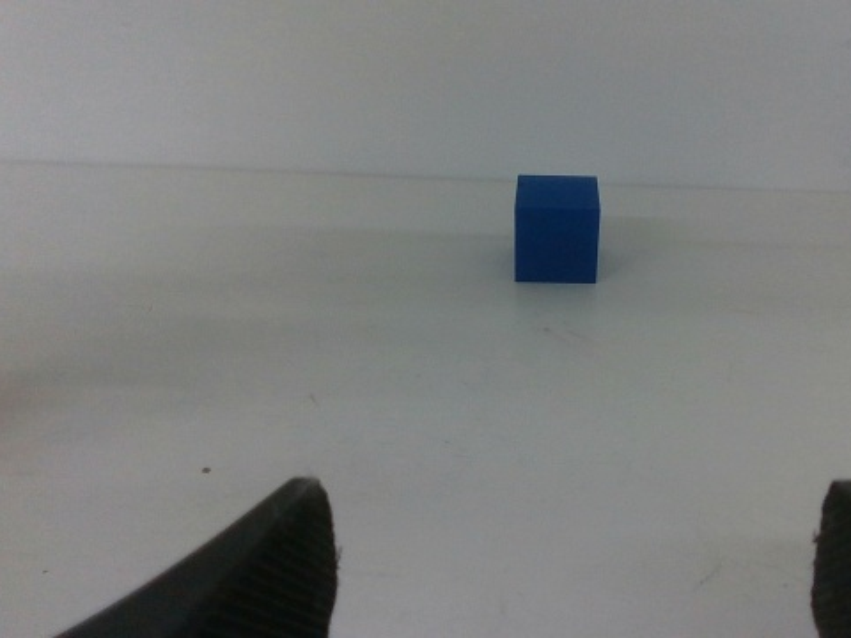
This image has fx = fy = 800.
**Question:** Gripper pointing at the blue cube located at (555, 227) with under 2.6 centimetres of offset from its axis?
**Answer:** No

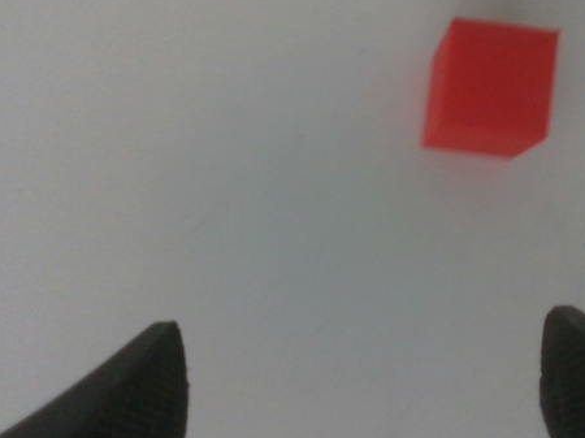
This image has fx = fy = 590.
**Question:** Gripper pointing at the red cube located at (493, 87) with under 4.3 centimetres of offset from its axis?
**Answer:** No

